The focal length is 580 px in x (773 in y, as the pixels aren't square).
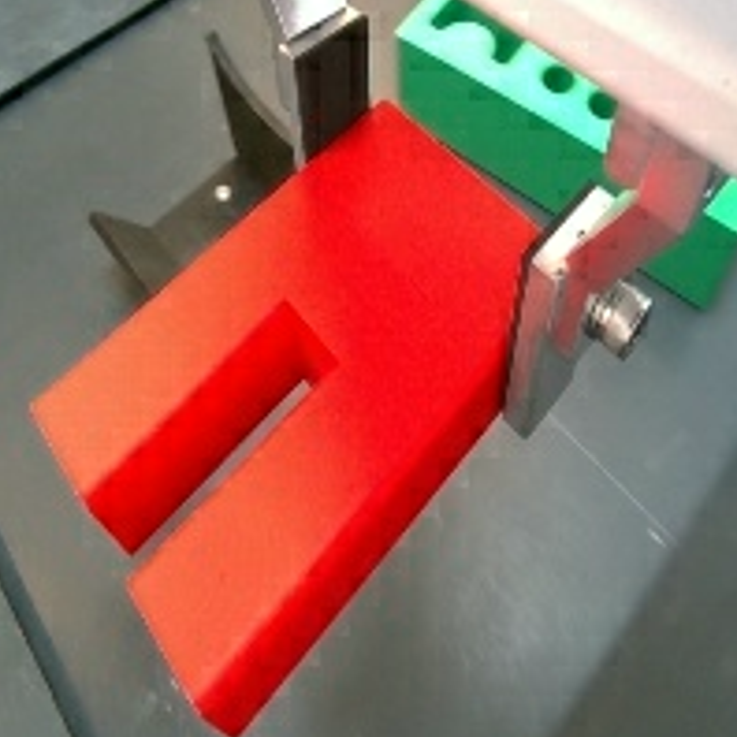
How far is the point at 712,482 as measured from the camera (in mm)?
288

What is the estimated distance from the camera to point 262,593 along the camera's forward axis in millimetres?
110

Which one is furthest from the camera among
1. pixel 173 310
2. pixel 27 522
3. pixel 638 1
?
pixel 27 522

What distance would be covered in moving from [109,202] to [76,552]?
0.190 m

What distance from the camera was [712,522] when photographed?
26.5 centimetres

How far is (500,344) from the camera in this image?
5.18 inches

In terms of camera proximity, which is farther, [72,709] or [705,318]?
[705,318]

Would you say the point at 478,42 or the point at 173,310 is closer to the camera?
the point at 173,310

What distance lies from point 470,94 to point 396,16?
142mm

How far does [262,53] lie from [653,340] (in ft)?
1.090

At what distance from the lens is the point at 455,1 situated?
15.82 inches

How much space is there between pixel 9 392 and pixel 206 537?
0.292 meters

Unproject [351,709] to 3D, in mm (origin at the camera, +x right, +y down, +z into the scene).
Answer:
(-7, 116, 258)

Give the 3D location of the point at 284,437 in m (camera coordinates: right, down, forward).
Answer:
(-0.018, 0.011, 0.125)

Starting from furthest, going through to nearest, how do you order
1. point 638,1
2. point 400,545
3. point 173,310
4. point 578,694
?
point 400,545 → point 578,694 → point 173,310 → point 638,1

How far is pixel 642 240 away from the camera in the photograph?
103 millimetres

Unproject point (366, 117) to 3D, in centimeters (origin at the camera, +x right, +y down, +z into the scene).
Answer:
(0.0, -5.3, 16.5)

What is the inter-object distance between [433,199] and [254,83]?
1.128ft

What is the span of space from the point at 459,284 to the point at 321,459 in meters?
0.046

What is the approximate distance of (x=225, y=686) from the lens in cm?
10.6

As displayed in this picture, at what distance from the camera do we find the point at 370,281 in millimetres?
140

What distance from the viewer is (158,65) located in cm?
46.8

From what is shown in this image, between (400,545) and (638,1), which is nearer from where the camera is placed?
(638,1)
